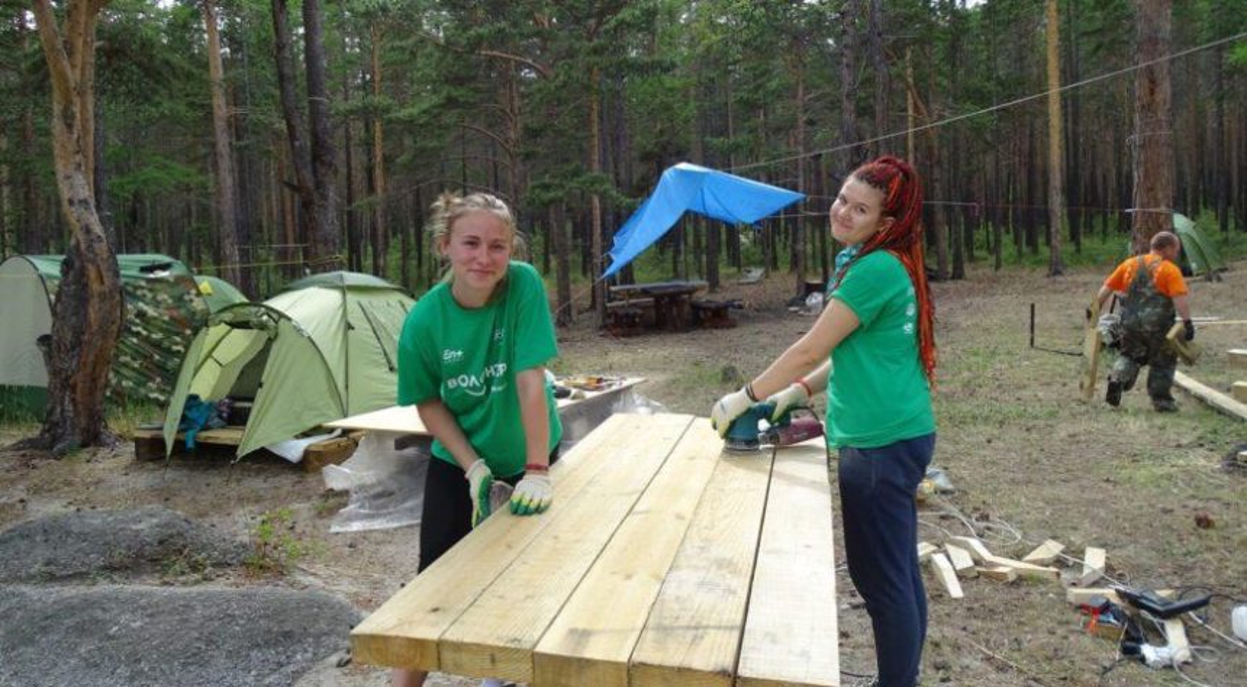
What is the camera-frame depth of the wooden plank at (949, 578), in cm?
406.6
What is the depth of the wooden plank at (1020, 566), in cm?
405.5
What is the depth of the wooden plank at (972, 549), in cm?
430.1
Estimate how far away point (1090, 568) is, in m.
4.031
